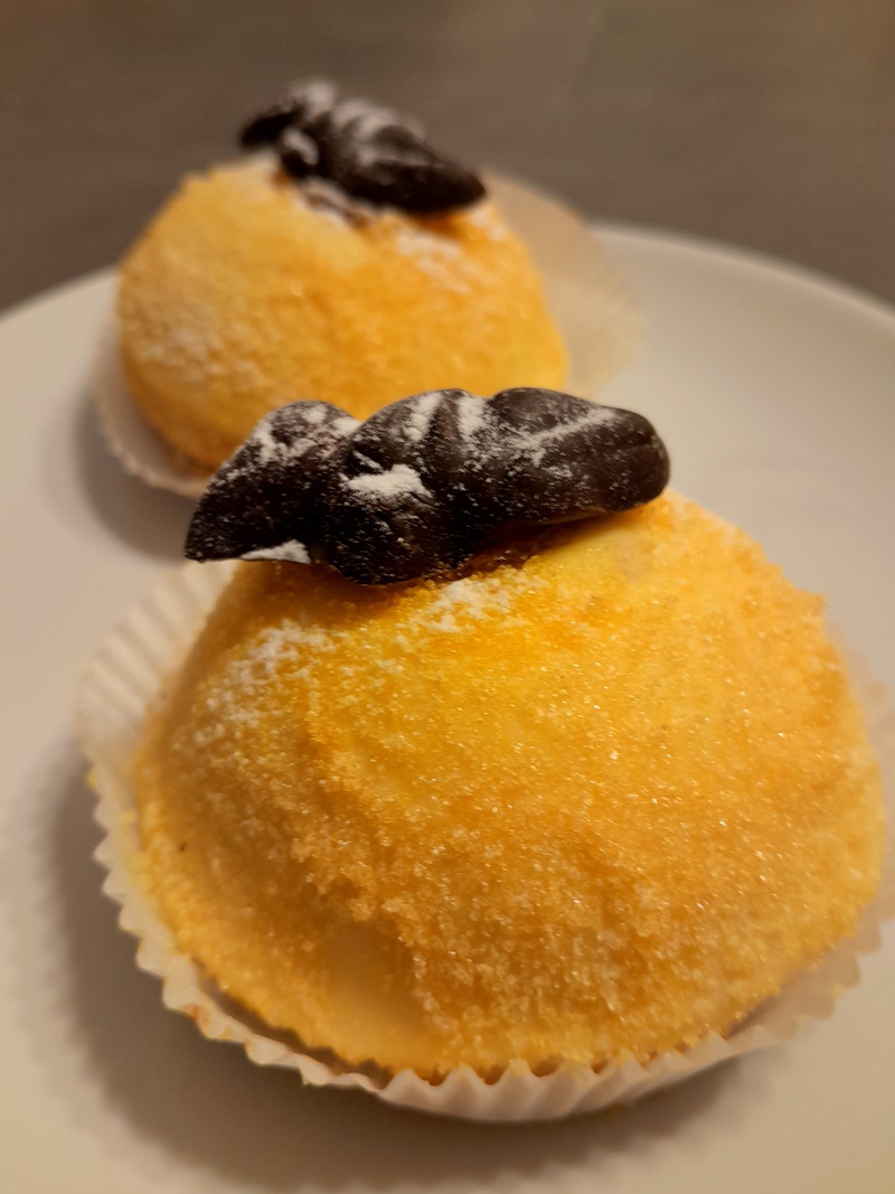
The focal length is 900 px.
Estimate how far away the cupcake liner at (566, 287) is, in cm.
15.6
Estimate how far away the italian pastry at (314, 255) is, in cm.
14.7
